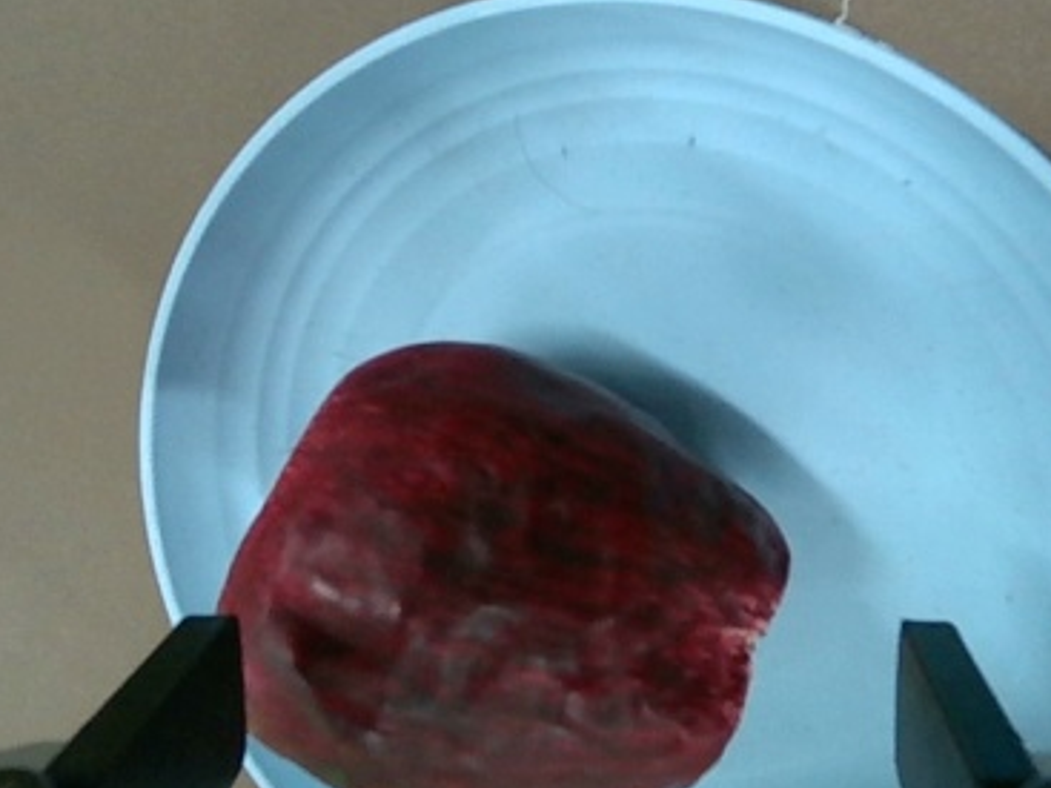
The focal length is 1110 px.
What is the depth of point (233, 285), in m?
0.209
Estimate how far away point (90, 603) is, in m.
0.264
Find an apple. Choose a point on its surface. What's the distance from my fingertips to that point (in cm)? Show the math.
Where the fingertips would meet: pixel (569, 684), depth ≈ 16.4 cm
Apple: pixel (502, 568), depth ≈ 14.8 cm
Ahead = object depth - fingertip depth = 14.8 - 16.4 = -1.6 cm
Right of the fingertips ≈ -0.8 cm
Down from the fingertips ≈ -2.2 cm
Distance = √(ahead² + right² + down²) = √((-1.6)² + (-0.8)² + (-2.2)²) = 2.8 cm
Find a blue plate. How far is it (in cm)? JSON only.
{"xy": [972, 310], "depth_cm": 18.1}
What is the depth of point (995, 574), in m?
0.192
